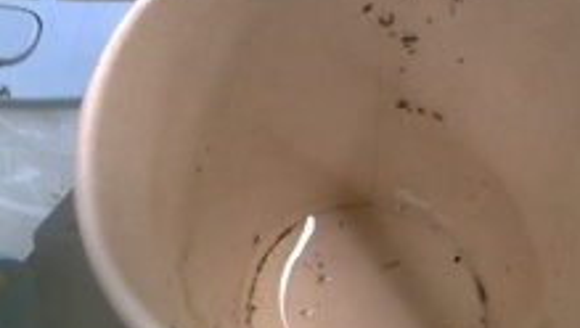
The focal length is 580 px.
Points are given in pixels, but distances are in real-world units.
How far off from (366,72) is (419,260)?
0.065 metres

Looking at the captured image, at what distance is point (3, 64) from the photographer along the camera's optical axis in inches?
6.89

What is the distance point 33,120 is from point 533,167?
14.7 cm

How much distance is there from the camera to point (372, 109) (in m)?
0.132

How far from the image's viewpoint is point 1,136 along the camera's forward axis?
0.188 meters

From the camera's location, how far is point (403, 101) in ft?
0.413

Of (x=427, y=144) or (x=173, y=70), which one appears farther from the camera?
(x=427, y=144)

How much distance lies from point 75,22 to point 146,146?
11.2 cm

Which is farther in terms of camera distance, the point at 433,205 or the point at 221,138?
the point at 433,205

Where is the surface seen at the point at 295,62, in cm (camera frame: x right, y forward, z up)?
(0.1, 11.2, 2.0)

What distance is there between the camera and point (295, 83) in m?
0.118

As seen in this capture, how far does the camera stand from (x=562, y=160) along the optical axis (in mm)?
92

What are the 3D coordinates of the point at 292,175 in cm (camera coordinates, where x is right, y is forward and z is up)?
(0.1, 15.1, -0.3)

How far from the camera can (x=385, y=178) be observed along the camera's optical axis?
16.0 centimetres

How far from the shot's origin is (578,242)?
0.088m

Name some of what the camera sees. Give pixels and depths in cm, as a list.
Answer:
- cup (385, 170): 15.7 cm

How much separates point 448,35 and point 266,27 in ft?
0.106
